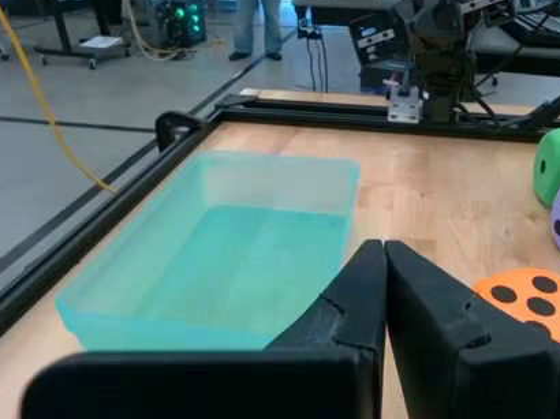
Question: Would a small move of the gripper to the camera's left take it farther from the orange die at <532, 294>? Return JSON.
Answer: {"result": "yes"}

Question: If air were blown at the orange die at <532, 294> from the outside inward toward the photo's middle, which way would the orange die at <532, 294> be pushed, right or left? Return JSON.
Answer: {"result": "left"}

